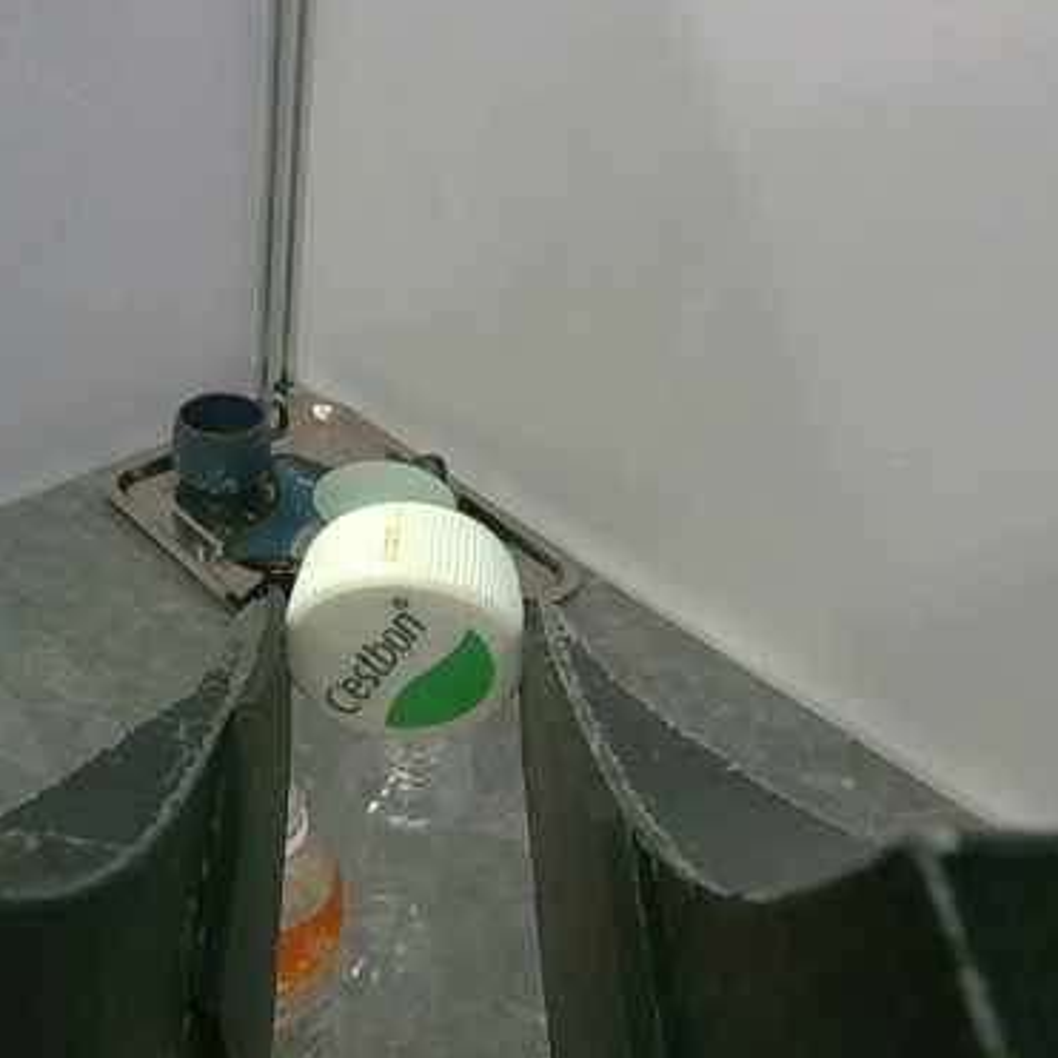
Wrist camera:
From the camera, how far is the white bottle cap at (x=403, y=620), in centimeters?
13.1 cm
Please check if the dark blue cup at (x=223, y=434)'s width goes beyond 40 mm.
Yes
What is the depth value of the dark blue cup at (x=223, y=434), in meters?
0.961 m
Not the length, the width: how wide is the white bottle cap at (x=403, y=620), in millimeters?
27 mm
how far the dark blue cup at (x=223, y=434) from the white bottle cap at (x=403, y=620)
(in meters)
0.848 m
